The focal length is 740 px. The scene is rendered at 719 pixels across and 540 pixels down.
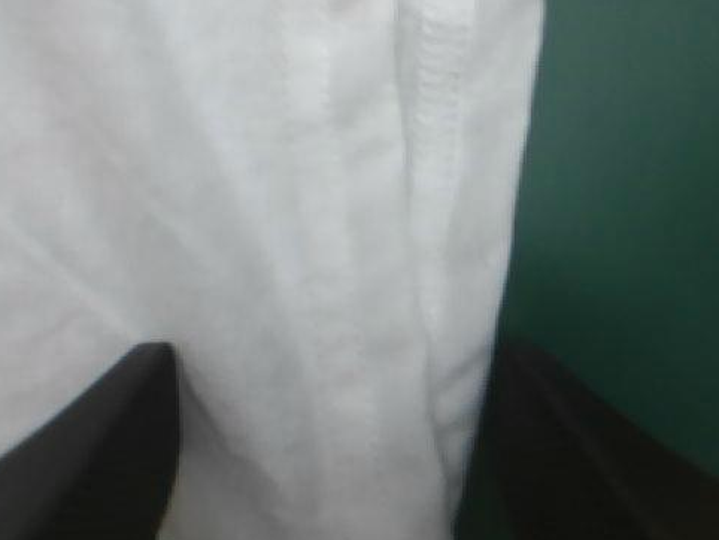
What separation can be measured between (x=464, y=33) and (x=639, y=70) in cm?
2.8

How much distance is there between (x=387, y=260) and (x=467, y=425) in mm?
32

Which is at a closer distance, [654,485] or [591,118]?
[654,485]

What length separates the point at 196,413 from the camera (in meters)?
0.12

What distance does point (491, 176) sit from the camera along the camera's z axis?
0.380ft

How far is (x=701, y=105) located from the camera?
11.5 centimetres

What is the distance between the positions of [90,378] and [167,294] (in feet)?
0.07

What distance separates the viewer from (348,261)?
11.2 cm

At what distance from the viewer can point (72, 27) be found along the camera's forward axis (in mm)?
106

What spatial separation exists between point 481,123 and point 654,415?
2.26 inches

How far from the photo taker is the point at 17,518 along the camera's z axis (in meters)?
0.07

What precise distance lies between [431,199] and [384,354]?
25 mm

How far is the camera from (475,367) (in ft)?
0.40

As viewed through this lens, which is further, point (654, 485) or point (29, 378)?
point (29, 378)

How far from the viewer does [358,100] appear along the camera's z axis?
10.7cm

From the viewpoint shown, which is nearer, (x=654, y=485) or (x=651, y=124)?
(x=654, y=485)

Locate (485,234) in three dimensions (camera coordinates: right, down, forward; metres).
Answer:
(0.020, -0.006, 0.117)

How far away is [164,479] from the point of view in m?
0.11

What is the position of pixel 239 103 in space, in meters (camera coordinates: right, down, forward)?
(-0.018, -0.024, 0.106)

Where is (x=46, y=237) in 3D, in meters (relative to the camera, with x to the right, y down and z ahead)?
(-0.051, -0.005, 0.119)

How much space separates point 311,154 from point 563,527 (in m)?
0.06
